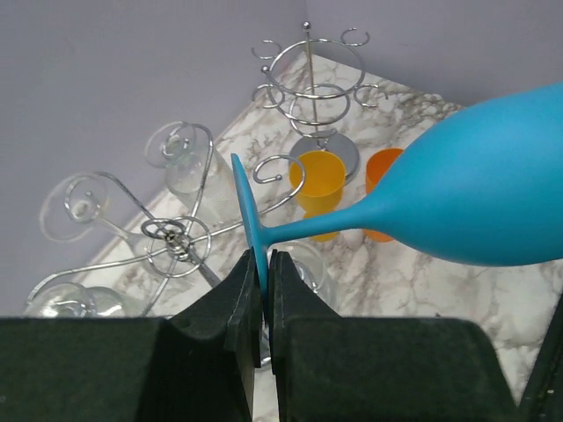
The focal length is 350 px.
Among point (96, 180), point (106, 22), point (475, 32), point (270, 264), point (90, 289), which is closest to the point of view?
point (270, 264)

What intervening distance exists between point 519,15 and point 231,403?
0.78 metres

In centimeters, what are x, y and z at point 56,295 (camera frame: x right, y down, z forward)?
(-17.6, 6.2, 26.4)

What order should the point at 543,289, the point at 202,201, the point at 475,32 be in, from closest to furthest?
1. the point at 202,201
2. the point at 543,289
3. the point at 475,32

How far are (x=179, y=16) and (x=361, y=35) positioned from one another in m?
0.44

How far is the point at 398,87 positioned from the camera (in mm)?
808

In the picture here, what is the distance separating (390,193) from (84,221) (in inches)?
11.00

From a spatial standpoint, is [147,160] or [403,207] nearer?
[403,207]

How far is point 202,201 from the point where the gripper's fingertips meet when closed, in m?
0.25

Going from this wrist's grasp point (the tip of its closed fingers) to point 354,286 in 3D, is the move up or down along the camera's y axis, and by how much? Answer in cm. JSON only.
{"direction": "down", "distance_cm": 10.2}

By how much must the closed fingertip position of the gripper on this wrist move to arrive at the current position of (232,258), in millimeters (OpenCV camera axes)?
(-89, 62, 492)

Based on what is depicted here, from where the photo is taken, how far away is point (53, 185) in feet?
1.80

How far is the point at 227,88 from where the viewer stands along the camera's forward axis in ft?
2.49

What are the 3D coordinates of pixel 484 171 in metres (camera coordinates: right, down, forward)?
(0.076, -0.017, 0.130)

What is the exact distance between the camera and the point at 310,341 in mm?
32

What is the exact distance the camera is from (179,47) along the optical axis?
0.61 metres

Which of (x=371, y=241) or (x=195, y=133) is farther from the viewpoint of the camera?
(x=371, y=241)

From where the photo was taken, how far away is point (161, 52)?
0.59 m

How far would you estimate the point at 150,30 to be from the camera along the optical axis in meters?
0.55

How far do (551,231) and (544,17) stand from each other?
0.66 metres

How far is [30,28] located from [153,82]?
196 mm

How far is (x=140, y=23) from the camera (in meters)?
0.53

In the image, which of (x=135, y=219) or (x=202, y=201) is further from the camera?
(x=135, y=219)

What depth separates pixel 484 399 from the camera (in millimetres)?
29

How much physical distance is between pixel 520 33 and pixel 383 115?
0.28 meters

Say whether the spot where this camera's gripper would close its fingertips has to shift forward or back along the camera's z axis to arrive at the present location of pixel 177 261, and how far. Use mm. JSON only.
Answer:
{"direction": "forward", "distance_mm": 147}

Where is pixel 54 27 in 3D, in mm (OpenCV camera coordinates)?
(-300, -245, 446)
